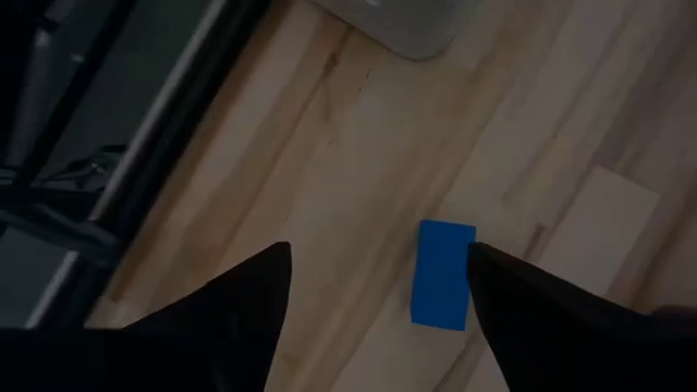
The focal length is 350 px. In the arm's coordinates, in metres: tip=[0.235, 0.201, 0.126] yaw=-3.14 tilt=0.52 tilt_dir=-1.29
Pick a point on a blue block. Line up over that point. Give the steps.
Blue block: pixel (443, 272)
Going straight down, the gripper lands at: (397, 257)
Offset right in the picture ≈ 0.028 m
Offset up in the picture ≈ -0.009 m
Picture right, in the arm's axes = (cos(yaw), sin(yaw)) = (cos(-3.14), sin(-3.14)) = (-1.000, -0.002)
Picture up, in the arm's axes = (-sin(yaw), cos(yaw)) = (0.002, -1.000)
Move = offset right * picture right + offset up * picture up = 0.028 * (-1.000, -0.002) + (-0.009) * (0.002, -1.000) = (-0.028, 0.009) m
Target = tip + move = (0.235, 0.201) + (-0.028, 0.009) = (0.207, 0.210) m
Length of the move = sqrt((-0.028)^2 + 0.009^2) = 0.029 m
Lined up already (within 0.02 m)? 0.029 >= 0.02, so no
